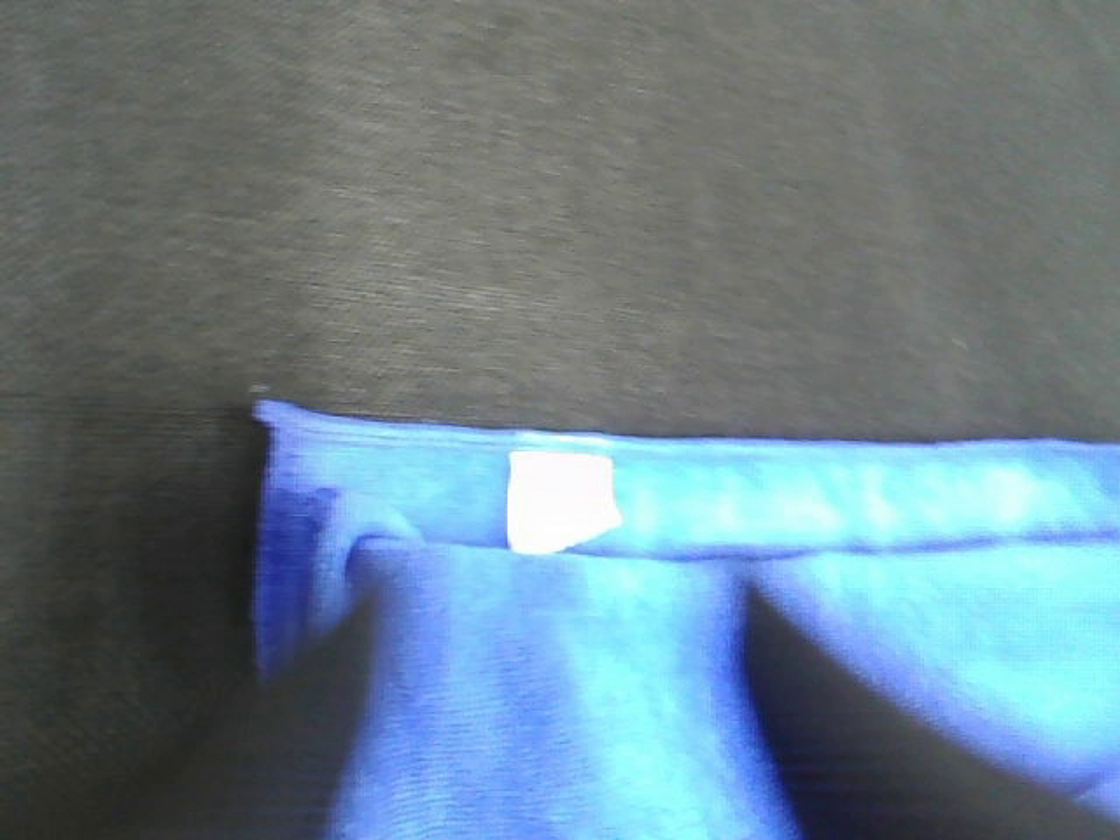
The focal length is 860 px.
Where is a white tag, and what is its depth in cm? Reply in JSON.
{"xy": [560, 499], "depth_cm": 20.3}
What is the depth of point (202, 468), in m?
0.17
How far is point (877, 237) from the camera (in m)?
0.30
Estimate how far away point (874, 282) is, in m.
0.29
